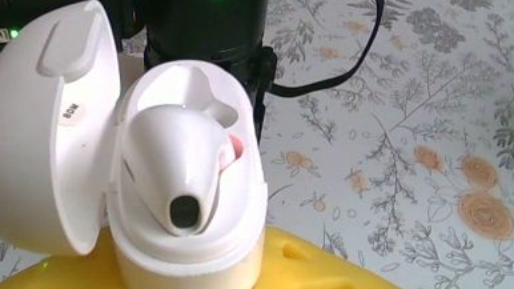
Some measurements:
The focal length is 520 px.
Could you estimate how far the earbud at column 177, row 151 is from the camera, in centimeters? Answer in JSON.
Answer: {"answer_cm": 5.9}
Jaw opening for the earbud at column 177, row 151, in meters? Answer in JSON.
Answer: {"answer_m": 0.013}
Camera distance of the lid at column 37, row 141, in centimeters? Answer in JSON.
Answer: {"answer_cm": 5.8}
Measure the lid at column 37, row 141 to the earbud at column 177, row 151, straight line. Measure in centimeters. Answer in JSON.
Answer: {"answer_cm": 1.6}
